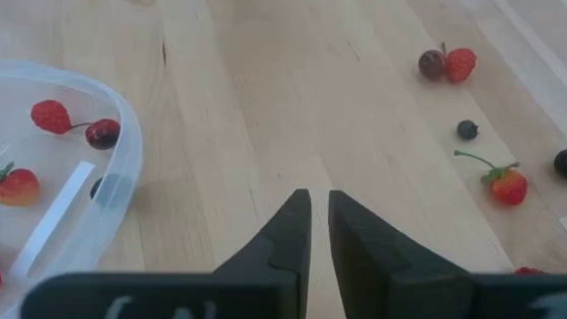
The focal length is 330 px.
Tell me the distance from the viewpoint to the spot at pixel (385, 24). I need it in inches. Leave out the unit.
12.2
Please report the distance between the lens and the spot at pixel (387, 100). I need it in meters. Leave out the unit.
0.274
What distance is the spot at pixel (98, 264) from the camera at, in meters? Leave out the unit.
0.230
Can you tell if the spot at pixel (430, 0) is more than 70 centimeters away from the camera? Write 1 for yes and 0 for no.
0
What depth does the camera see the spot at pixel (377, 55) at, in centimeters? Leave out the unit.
29.5
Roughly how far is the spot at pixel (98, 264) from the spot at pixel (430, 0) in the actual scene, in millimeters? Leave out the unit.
370
